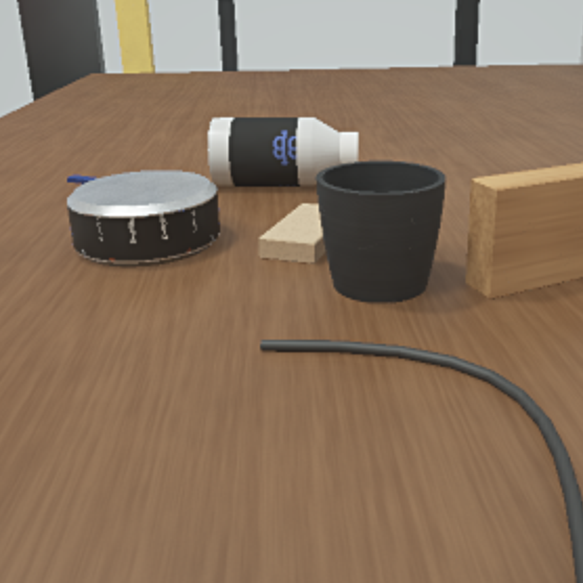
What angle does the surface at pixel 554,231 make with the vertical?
0°

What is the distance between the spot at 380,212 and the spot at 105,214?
0.15 m

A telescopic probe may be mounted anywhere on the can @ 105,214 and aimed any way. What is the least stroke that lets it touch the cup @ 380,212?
0.08 m

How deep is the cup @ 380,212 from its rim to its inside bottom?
0.05 m

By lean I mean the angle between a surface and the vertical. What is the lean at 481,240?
0°

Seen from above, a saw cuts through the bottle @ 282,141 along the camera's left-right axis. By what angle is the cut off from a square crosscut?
83°

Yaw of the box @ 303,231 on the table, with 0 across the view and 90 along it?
68°

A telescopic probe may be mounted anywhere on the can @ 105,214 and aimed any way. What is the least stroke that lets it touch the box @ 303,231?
0.03 m

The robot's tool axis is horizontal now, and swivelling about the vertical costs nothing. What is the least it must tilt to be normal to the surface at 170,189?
89°

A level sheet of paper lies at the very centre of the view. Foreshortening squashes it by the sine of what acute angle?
24°

